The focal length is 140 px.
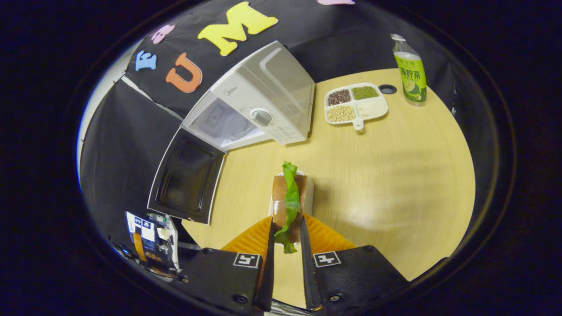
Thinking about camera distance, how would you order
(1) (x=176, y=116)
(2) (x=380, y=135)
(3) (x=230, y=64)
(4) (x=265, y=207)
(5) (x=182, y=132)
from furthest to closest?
(1) (x=176, y=116)
(3) (x=230, y=64)
(5) (x=182, y=132)
(4) (x=265, y=207)
(2) (x=380, y=135)

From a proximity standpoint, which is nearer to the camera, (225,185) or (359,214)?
(359,214)

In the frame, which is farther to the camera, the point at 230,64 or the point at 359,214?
the point at 230,64

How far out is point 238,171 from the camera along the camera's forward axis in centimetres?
45.4

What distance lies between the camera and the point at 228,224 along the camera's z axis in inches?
14.35

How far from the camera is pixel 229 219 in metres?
0.371

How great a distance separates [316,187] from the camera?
26.2 cm

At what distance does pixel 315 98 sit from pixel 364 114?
19.6 centimetres

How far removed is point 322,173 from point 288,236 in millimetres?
172

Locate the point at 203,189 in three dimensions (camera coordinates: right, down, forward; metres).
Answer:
(-0.307, 0.125, 0.459)

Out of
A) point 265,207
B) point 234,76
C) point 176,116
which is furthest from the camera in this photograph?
point 176,116

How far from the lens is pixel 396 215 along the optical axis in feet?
0.483

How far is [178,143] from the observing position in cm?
40.9

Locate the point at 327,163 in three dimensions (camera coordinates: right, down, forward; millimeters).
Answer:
(86, 6, 271)

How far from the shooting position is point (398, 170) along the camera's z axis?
0.177 meters

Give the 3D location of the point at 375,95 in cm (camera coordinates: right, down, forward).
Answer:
(22.3, -18.2, 25.4)

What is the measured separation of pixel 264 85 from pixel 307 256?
0.267 metres

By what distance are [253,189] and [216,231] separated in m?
0.239

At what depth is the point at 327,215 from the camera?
22.1 centimetres

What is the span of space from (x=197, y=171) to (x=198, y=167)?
0.059ft

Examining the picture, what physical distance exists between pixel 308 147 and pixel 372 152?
0.481 feet

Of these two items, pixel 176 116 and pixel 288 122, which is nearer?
pixel 288 122

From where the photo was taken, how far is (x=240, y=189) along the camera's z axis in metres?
0.401
